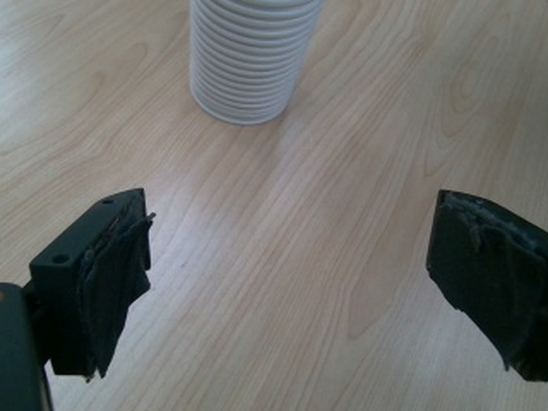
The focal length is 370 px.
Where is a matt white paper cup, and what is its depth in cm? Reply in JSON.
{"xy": [250, 33], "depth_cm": 19.2}
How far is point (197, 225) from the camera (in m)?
0.212
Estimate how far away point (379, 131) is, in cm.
26.8
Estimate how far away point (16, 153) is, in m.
0.215
